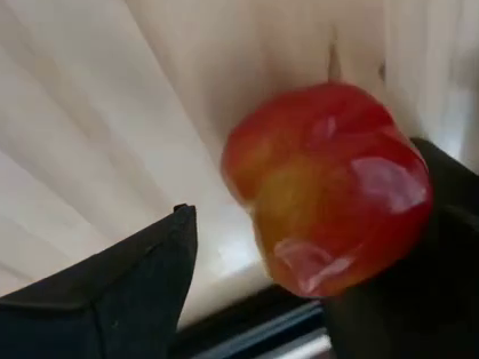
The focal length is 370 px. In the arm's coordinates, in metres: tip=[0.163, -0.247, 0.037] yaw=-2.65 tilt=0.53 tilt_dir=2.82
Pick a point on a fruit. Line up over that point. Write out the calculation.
Fruit: at (326, 173)
Where the gripper would land: (325, 219)
Error right in the image ≈ -0.001 m
Error up in the image ≈ 0.020 m
Image right, in the arm's axes = (cos(yaw), sin(yaw)) = (cos(-2.65), sin(-2.65)) = (-0.882, -0.472)
Image up, in the arm's axes = (-sin(yaw), cos(yaw)) = (0.472, -0.882)
Move = error right × image right + error up × image up = -0.001 × (-0.882, -0.472) + 0.020 × (0.472, -0.882) = (0.010, -0.017) m
Goal = tip + move = (0.163, -0.247) + (0.010, -0.017) = (0.173, -0.264) m
Distance to move = √(0.010² + (-0.017)²) = 0.01972 m
Lined up before the move (within 0.02 m)? 0.01972 < 0.02, so yes
